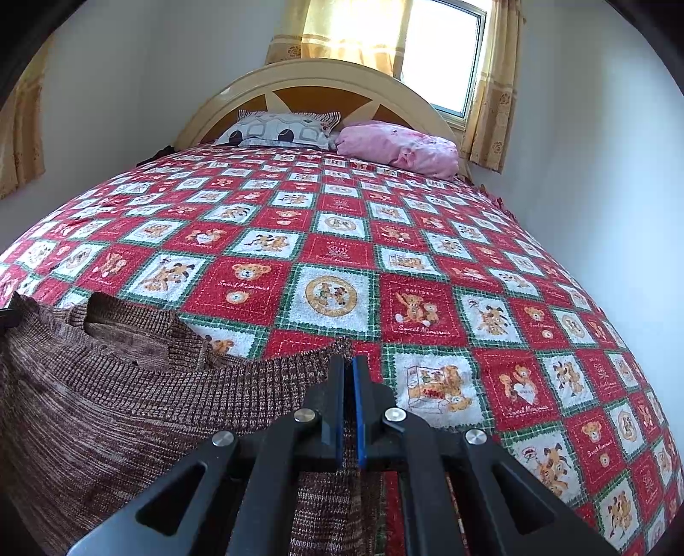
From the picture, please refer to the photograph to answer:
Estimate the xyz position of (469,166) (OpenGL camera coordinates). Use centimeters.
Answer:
(79.2, 80.7, -138.0)

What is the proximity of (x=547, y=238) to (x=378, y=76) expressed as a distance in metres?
1.500

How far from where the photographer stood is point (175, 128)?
1262mm

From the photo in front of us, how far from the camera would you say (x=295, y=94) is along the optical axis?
1173 mm

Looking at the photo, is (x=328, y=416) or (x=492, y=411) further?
(x=492, y=411)

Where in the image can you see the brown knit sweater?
[86,406]

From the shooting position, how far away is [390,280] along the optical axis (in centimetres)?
29.8

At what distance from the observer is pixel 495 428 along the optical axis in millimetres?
162

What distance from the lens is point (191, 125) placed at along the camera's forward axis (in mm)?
1248

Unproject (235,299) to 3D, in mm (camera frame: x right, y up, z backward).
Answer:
(-103, -5, -234)

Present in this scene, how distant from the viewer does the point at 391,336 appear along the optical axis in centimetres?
23.2

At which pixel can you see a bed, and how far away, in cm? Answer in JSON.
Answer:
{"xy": [342, 265], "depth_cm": 30.9}

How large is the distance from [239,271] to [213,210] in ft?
0.702

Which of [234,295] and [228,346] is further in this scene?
[234,295]

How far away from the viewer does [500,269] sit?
398 mm

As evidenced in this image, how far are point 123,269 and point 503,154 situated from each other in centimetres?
184.4

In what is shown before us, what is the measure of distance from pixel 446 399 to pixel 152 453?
0.212 metres

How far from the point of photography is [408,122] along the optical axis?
1238 millimetres

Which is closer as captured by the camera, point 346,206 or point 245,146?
point 346,206
